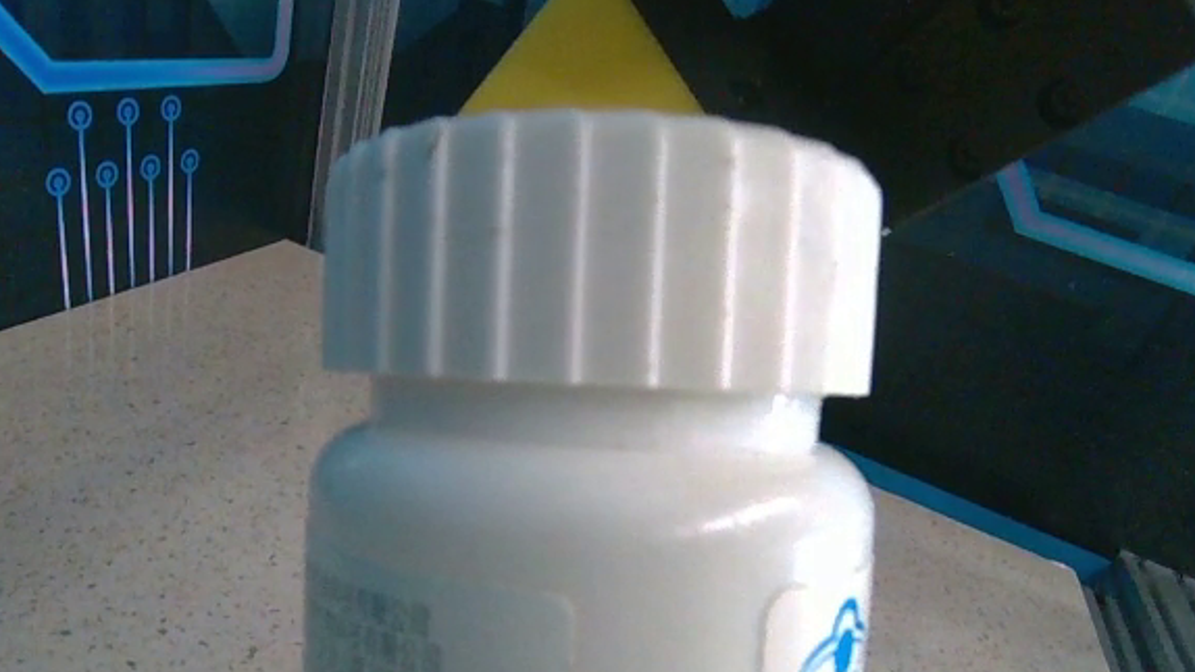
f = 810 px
1. More than 0.035 m wide: is that true of the ribbed white cap? Return a boolean.
false
2. Could you tell me how long the ribbed white cap is in the real world? Round it.
It comes to about 0.04 m.
